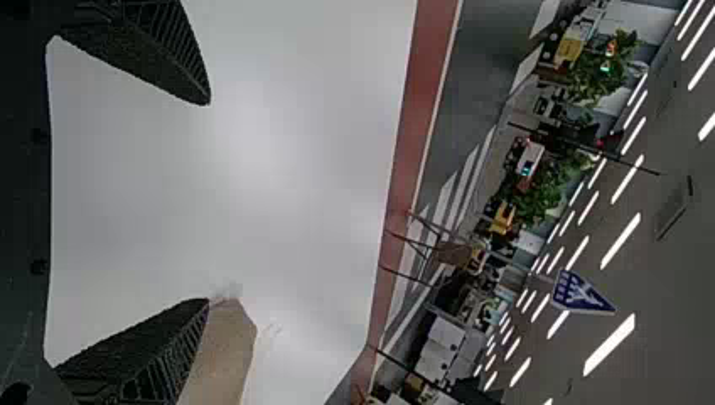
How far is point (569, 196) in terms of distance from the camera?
9.219 m

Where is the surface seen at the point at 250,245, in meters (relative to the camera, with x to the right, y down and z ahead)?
(-0.111, 0.046, 0.376)

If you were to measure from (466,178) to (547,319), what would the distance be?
150.98 inches

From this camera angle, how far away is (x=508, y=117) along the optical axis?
6082mm

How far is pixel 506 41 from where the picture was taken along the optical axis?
436.7cm

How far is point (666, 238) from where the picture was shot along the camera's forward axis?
449.1cm

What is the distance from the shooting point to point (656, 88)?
299.97 inches

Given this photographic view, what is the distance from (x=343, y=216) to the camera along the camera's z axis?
0.540m

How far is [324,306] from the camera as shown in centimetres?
63.1

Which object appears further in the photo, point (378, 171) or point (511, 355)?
point (511, 355)

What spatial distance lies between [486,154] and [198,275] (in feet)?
20.441

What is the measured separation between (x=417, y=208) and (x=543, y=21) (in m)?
4.232

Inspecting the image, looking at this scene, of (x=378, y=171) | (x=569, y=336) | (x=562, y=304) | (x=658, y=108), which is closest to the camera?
(x=378, y=171)

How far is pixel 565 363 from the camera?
18.208 feet

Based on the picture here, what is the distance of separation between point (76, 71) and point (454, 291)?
8778mm

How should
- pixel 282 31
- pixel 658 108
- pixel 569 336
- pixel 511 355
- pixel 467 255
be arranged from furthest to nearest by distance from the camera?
pixel 511 355 > pixel 658 108 > pixel 569 336 > pixel 467 255 > pixel 282 31

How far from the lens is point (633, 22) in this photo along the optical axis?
8.584m

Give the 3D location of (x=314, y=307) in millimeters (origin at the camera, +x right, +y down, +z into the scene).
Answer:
(-70, 175, 595)

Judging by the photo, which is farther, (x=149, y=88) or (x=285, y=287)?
(x=285, y=287)

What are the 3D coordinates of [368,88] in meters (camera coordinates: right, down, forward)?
(0.013, -0.137, 0.446)

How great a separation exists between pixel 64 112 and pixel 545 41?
26.855 ft

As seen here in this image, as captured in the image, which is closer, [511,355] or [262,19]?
[262,19]

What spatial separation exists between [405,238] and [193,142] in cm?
349.5
